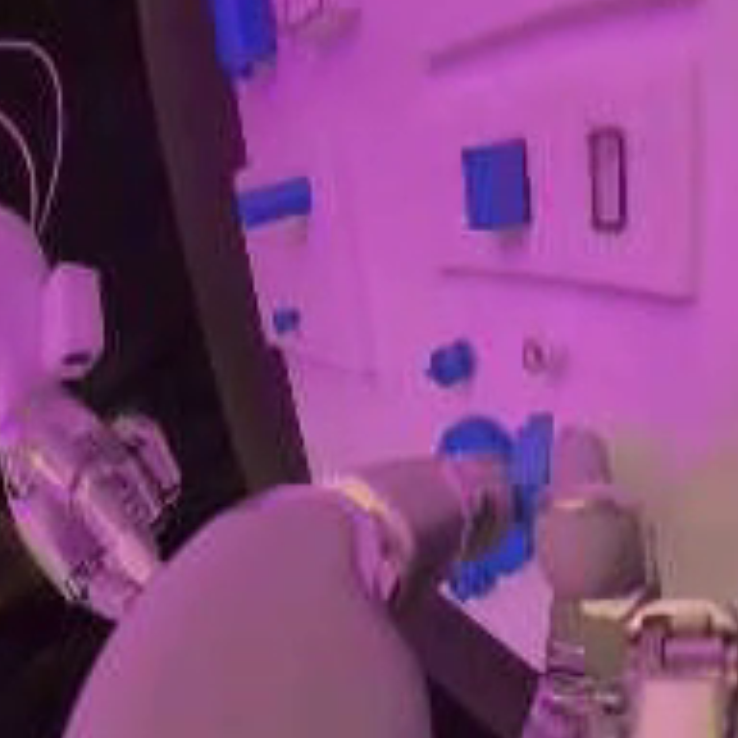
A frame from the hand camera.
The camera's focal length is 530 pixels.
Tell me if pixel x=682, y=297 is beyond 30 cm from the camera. no
